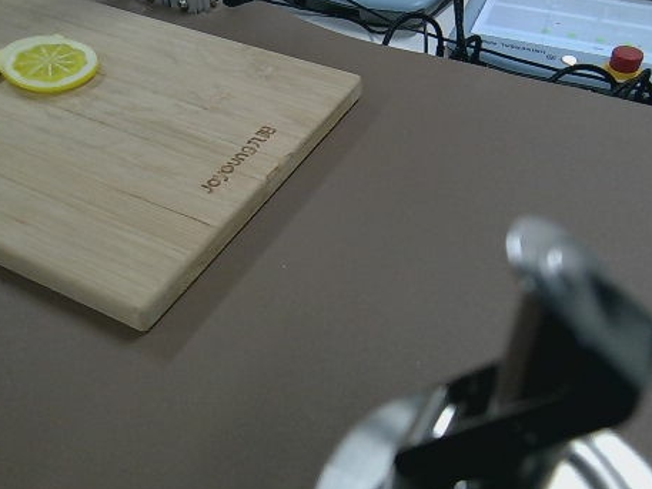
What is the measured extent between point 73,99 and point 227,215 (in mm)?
157

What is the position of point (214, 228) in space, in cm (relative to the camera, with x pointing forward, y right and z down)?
(34.1, -5.7, -0.8)

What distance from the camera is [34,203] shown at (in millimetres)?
354

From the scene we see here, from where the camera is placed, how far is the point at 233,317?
12.61 inches

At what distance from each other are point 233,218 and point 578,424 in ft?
0.755

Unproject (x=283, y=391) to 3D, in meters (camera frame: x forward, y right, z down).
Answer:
(0.291, -0.019, 0.065)

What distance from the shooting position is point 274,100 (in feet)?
1.401

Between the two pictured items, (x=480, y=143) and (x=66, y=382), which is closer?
(x=66, y=382)

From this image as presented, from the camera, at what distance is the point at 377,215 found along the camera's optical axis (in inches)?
14.74

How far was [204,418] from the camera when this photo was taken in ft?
0.921

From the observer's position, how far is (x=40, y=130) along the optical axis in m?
0.401

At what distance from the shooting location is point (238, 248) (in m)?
0.354

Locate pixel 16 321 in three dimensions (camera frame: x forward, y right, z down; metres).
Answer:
(0.317, -0.149, 0.037)

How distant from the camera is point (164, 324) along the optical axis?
0.317 metres

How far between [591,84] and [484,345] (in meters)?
0.371

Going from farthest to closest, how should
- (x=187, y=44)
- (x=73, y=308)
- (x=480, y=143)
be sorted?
(x=187, y=44) → (x=480, y=143) → (x=73, y=308)

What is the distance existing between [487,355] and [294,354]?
9.0 centimetres

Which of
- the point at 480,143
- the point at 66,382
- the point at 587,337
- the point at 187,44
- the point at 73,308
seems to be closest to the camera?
the point at 587,337

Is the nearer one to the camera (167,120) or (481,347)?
(481,347)

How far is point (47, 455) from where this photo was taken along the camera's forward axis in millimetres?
268

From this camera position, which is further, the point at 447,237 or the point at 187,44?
the point at 187,44

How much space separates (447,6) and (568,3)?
0.443 feet

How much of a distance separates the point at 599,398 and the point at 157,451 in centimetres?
18.5
